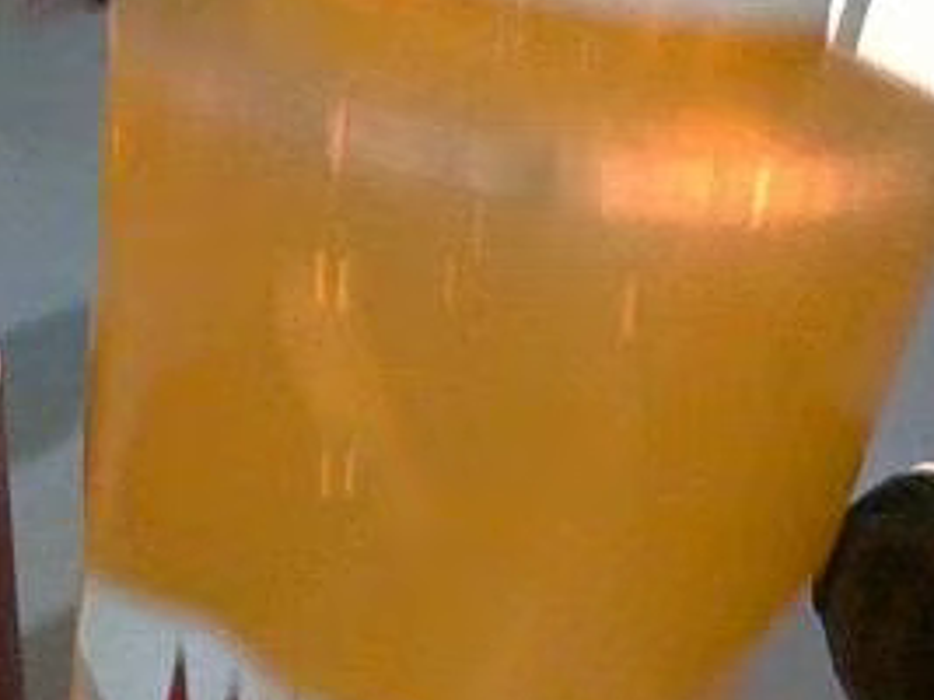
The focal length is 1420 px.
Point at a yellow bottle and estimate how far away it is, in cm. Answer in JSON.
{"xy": [519, 243], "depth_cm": 7.1}
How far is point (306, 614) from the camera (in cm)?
8.6
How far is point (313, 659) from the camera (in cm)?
8.7
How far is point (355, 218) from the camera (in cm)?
7.4
